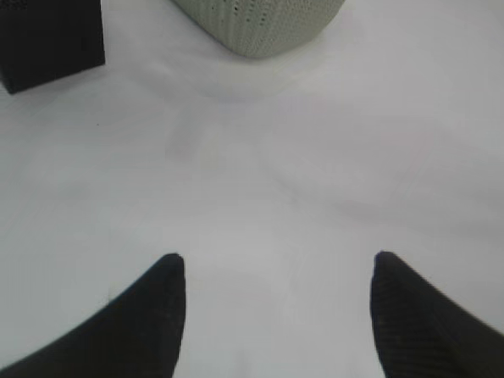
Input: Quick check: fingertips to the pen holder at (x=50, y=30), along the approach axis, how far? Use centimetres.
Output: 18.5 centimetres.
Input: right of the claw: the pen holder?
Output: No.
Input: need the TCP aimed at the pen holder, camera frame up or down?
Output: Up.
